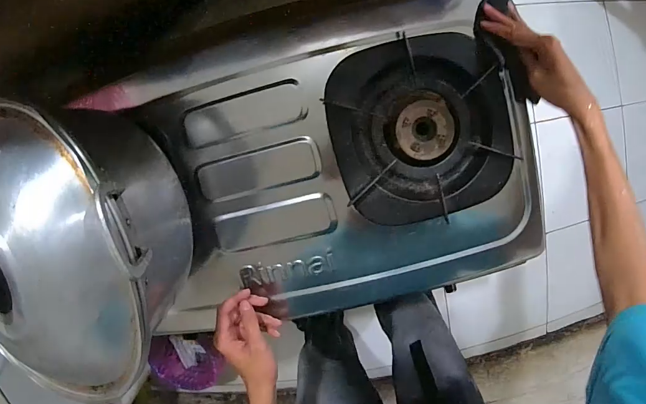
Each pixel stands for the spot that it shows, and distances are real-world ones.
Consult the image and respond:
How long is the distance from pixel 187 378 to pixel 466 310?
1.00 meters

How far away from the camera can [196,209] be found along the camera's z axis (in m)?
0.49

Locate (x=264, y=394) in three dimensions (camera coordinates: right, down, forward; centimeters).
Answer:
(-7.7, 23.9, 43.0)

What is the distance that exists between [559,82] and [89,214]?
46.9 cm

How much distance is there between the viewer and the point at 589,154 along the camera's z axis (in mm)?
342

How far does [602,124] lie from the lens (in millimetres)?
339

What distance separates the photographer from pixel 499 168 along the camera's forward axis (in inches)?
17.17

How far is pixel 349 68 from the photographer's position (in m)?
0.42

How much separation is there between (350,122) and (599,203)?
302 mm

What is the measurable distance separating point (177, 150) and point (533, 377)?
1.29 m

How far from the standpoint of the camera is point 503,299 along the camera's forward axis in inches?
47.62

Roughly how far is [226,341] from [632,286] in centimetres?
46.6

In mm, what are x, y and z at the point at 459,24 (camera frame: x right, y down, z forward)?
(167, -221, 419)

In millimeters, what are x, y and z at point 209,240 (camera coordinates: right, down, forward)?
(-153, 53, 501)

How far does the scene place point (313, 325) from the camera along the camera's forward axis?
1.01m

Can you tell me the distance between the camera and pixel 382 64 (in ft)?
1.39

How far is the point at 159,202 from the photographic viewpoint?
0.36 metres
